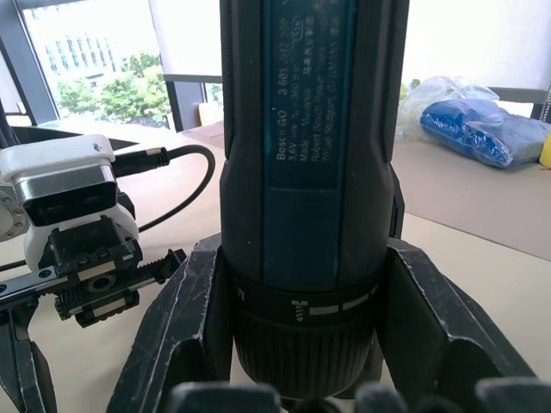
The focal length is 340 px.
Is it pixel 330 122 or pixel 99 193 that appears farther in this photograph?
pixel 99 193

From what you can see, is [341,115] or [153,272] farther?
[153,272]

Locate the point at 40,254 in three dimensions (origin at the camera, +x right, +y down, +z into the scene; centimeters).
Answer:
(-12.0, 2.7, 17.0)

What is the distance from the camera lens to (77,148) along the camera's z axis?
0.167 m

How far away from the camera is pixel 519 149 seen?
16.69 inches

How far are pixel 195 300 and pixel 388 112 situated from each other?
0.051 m

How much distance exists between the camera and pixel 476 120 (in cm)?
45.9

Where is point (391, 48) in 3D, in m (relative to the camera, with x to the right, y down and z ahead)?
(0.021, -0.028, 0.061)

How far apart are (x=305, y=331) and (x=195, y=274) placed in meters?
0.026

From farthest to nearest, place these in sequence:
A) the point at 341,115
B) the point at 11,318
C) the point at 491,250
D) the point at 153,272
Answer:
the point at 491,250
the point at 153,272
the point at 11,318
the point at 341,115

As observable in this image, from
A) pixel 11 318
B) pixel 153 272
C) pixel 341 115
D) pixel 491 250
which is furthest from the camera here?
pixel 491 250

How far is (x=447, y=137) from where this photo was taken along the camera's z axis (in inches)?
19.26

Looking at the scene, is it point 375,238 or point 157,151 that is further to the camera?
point 157,151

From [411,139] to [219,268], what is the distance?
0.544 metres

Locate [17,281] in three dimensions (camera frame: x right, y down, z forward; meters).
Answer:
(-0.119, 0.037, 0.153)

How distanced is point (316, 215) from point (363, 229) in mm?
10

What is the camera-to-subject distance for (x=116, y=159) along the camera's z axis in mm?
194

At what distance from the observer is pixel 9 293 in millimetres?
144

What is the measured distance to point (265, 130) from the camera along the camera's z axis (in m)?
0.063

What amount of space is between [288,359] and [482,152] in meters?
0.463

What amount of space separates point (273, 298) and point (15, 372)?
11.2cm

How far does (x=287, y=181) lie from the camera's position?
64 mm

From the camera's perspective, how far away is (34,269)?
171 mm
